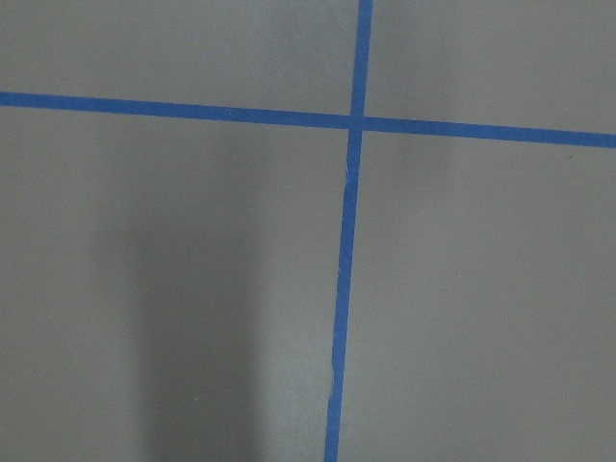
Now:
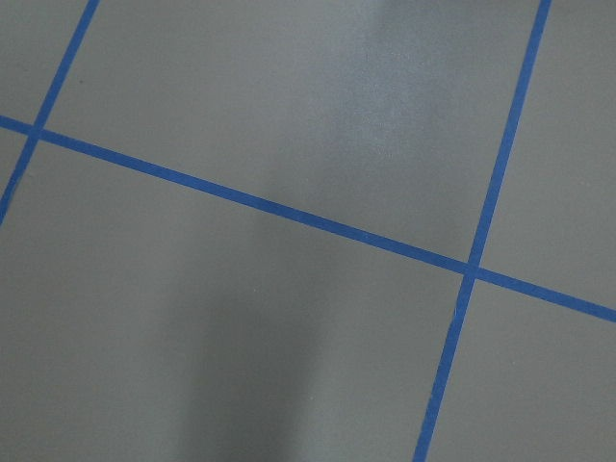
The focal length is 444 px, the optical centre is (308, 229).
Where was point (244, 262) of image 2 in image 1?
[101, 175]
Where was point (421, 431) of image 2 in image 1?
[336, 306]
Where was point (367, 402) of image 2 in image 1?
[273, 291]
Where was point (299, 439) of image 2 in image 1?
[212, 345]
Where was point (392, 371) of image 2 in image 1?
[292, 252]
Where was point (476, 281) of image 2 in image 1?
[364, 133]
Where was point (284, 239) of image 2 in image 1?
[138, 138]
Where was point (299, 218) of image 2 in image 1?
[149, 110]
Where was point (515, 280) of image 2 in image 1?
[407, 121]
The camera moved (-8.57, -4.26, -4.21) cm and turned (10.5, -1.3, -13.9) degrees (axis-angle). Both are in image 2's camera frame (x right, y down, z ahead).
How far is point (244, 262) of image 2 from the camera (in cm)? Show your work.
Same point in image 1: (101, 175)
Lens distortion: small
With the camera's turn undone = (101, 175) rotated by (-10.5, 1.3, 13.9) degrees = (125, 210)
Parallax in x = 125 − 244 = -119 px
Pixels from centre = 125 − 308 = -183 px
Depth = (focal length × move right − pixels from centre × move ahead) / parallax = (444 × (-8.57) − (-183) × (-4.21)) / (-119) = (-3805.08 − 770.43) / (-119) = -4575.51 / (-119) = 38.4 cm
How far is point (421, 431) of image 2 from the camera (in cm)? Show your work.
Same point in image 1: (336, 306)
Lens distortion: small
With the camera's turn undone = (336, 306) rotated by (-10.5, 1.3, 13.9) degrees = (317, 399)
Parallax in x = 317 − 421 = -104 px
Pixels from centre = 317 − 308 = 9 px
Depth = (focal length × move right − pixels from centre × move ahead) / parallax = (444 × (-8.57) − 9 × (-4.21)) / (-104) = (-3805.08 − (-37.89)) / (-104) = -3767.19 / (-104) = 36.2 cm
